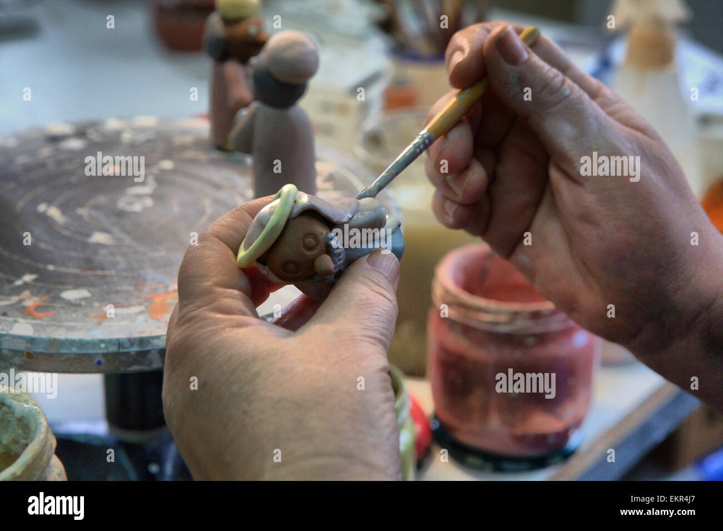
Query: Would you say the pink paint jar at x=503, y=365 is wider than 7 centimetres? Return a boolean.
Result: True
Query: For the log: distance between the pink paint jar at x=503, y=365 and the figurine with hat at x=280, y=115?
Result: approx 16.8 centimetres
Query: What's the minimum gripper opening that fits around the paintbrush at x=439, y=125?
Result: Looks like 0.9 centimetres.
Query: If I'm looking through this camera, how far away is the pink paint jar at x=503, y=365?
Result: It's 56.6 centimetres away.
